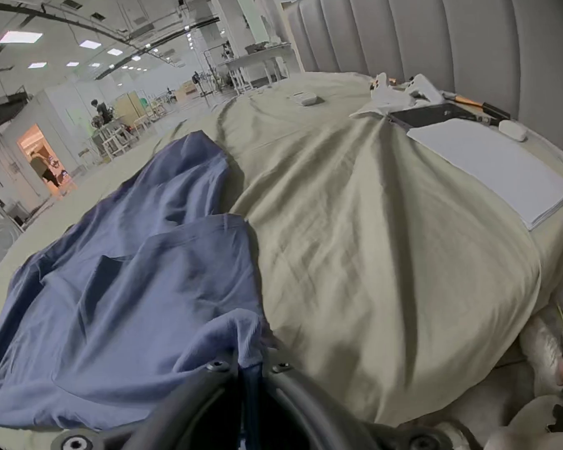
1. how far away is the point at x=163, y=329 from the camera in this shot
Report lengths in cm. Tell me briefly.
The depth of the point at x=163, y=329 is 14.5 cm.
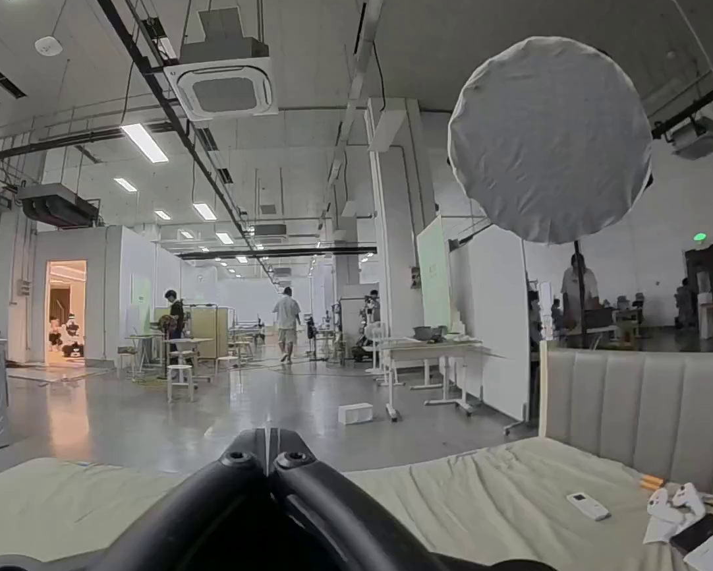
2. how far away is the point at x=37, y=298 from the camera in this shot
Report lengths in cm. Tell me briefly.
The depth of the point at x=37, y=298 is 566.0 cm.
